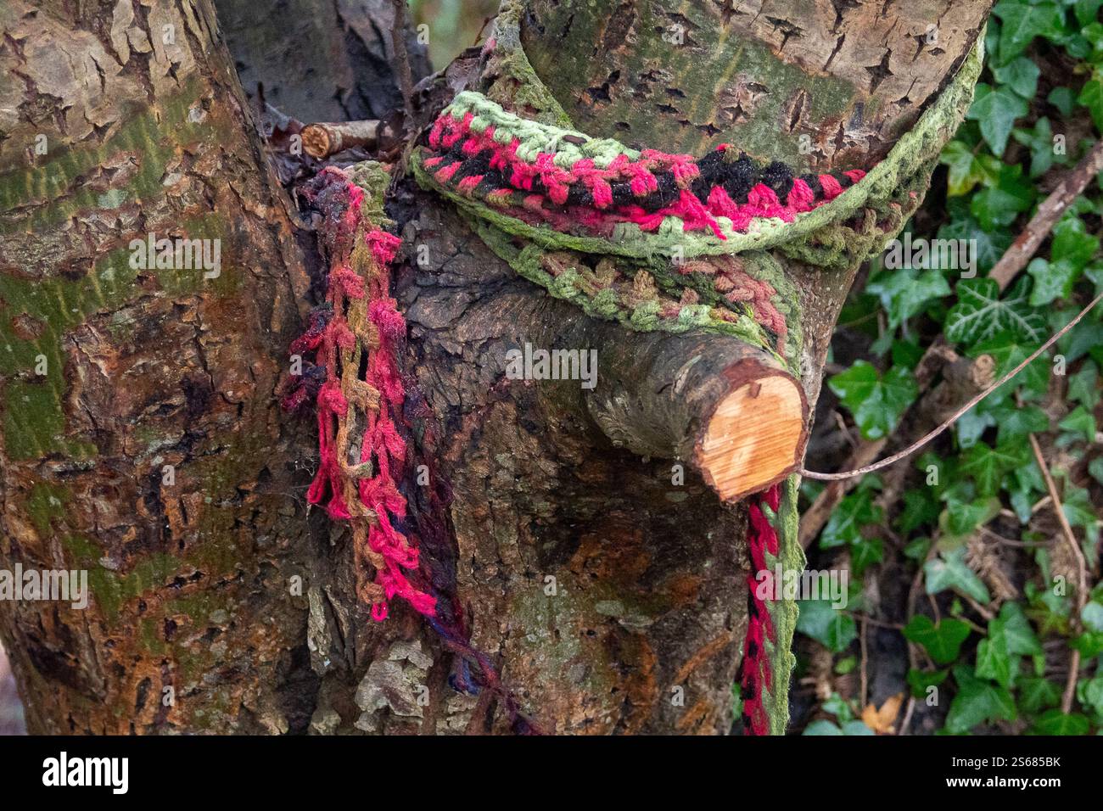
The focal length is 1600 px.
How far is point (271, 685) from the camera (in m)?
0.819
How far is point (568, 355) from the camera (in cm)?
73.2
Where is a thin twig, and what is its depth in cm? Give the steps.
Position in the image: (1079, 571)
Edge pixels: (1033, 433), (1070, 709)
Size in pixels = √((1070 - 1033)² + (709 - 433)²) = 278 px
True size ≈ 18.6 cm
Distance = focal length · true size / size in pixels = 1600 · 18.6 / 278 = 107.1 cm
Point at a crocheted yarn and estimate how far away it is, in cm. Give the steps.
Position in the image: (379, 426)
Edge pixels: (322, 170), (517, 730)
Size in pixels = √((517 - 322)² + (730 - 170)²) = 593 px
True size ≈ 28.5 cm
Distance = focal length · true size / size in pixels = 1600 · 28.5 / 593 = 76.9 cm
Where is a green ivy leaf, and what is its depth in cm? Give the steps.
Position in the image: (993, 312)
Edge pixels: (948, 312), (1044, 316)
Size in pixels = √((1044 - 948)² + (316 - 312)²) = 96 px
True size ≈ 6.3 cm
Distance = focal length · true size / size in pixels = 1600 · 6.3 / 96 = 105.0 cm
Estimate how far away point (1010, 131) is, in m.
1.042
